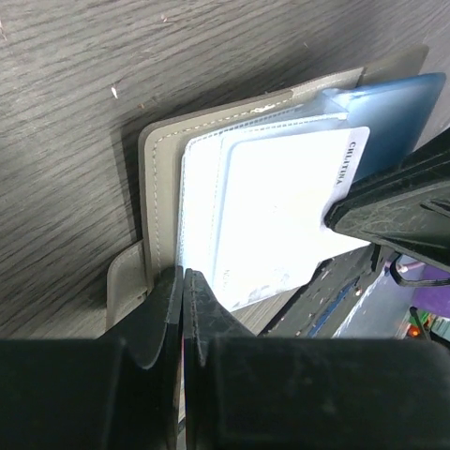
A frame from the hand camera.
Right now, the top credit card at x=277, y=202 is 4.6 cm from the gripper tips.
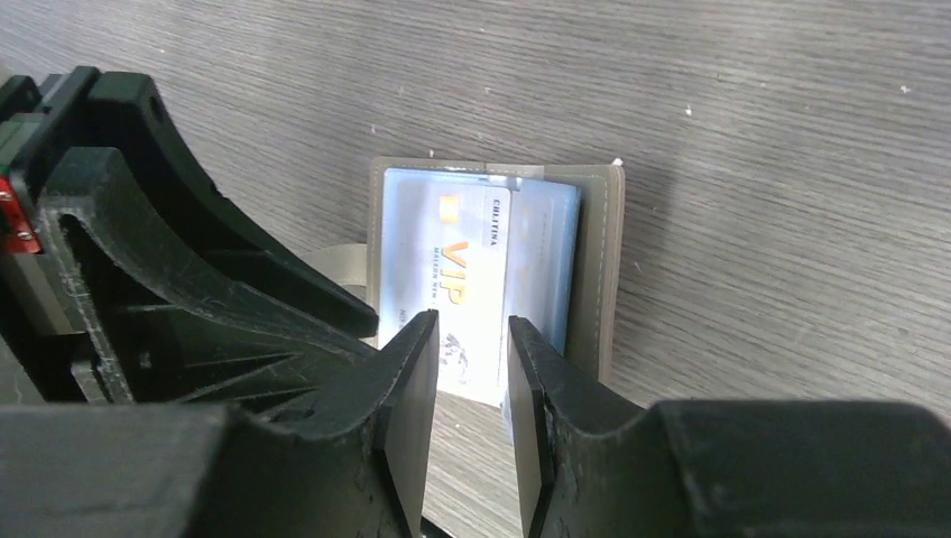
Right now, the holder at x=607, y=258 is 6.4 cm from the gripper tips.
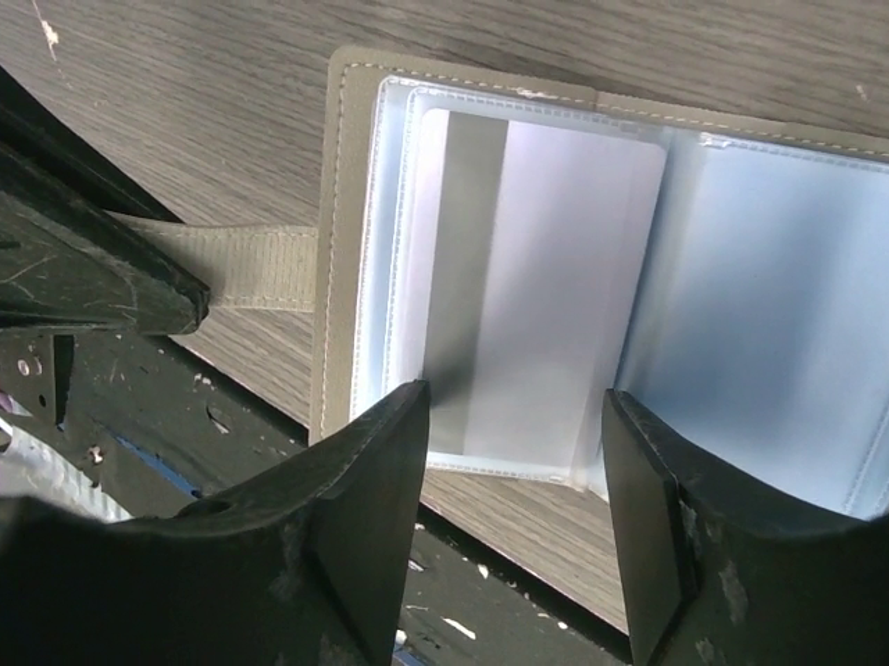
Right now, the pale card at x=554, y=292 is 3.1 cm from the gripper tips.
